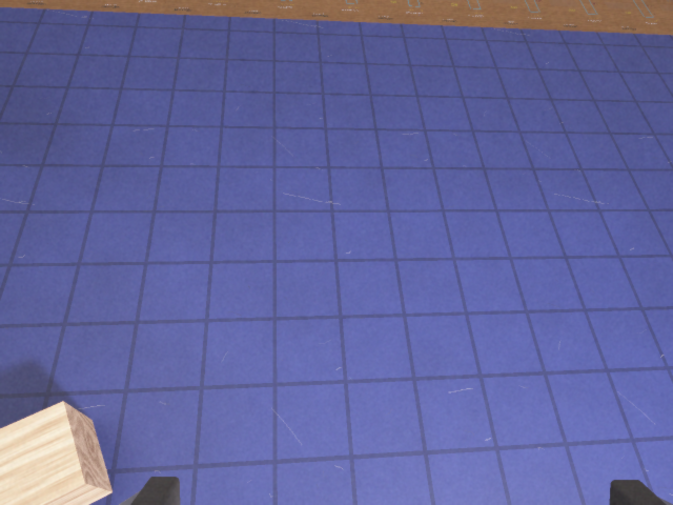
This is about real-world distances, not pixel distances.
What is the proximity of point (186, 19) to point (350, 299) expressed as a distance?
0.419 meters

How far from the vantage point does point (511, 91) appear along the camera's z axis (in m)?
0.571

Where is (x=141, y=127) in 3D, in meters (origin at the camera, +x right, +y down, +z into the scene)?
(-0.198, -0.127, 0.489)

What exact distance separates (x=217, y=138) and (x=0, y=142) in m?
0.204

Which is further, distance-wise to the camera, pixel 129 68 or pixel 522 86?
pixel 522 86

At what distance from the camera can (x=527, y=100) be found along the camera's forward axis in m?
0.565

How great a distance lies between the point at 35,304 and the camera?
382mm

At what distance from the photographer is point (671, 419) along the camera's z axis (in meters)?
0.379

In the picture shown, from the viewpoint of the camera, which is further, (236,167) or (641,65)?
(641,65)

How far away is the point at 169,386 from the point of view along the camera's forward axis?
0.358m

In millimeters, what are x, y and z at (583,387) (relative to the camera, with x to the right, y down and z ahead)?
(198, 108, 386)

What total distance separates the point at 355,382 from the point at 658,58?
60.2 centimetres

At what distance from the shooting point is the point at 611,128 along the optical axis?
55.2cm

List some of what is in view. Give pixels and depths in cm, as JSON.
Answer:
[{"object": "block", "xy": [52, 460], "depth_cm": 27.9}]

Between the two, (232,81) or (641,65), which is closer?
(232,81)

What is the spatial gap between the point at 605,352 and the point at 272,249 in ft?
0.971

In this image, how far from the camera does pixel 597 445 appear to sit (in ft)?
1.191

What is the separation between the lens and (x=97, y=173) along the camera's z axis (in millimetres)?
454
